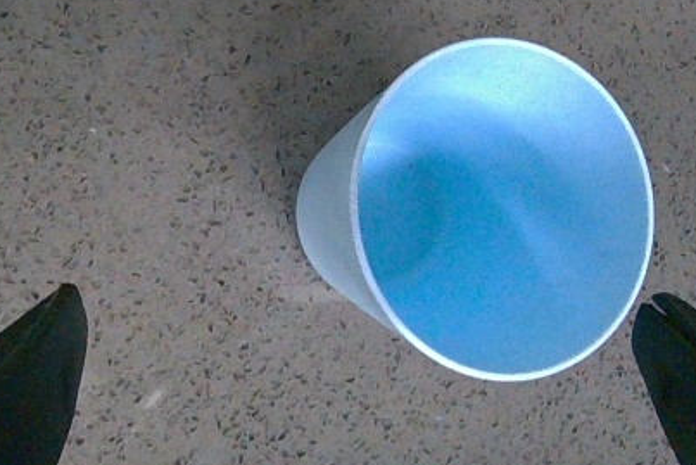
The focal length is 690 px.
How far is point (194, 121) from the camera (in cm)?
22.0
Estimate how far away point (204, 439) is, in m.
0.21
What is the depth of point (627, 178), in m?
0.16
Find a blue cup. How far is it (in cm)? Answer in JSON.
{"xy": [518, 254], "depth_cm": 19.4}
